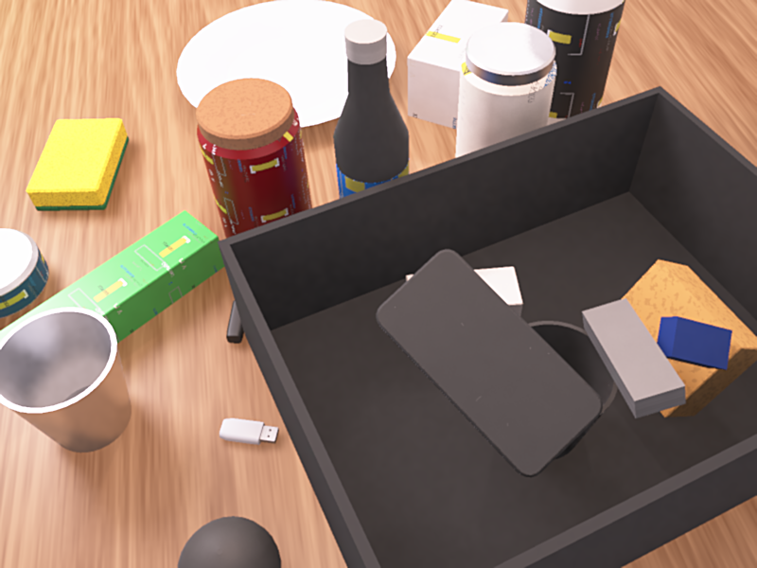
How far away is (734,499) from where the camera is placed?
52.2 cm

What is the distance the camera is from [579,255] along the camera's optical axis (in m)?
0.693

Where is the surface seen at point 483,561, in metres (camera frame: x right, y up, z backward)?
(0.072, -0.190, -0.522)

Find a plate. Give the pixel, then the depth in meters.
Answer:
[277, 54], 0.906 meters

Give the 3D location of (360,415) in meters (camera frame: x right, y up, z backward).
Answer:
(-0.014, -0.103, -0.597)

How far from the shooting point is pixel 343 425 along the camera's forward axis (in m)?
0.592

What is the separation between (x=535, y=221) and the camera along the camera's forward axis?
70.9 centimetres

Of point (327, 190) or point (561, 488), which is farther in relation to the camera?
point (327, 190)

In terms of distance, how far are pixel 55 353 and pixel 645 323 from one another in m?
0.453

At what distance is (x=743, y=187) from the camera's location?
1.970 feet

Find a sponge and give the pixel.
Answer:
(79, 166)

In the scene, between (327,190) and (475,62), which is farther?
(327,190)

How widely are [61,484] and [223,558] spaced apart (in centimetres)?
18.0

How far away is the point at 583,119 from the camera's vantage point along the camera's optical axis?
63.3cm

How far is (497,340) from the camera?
0.507 meters

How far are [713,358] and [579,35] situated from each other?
329 mm

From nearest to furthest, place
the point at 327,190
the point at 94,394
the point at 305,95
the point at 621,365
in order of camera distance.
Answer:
the point at 621,365, the point at 94,394, the point at 327,190, the point at 305,95

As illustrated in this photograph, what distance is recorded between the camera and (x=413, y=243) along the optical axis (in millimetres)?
652

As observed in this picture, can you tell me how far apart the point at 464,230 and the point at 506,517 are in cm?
24.9
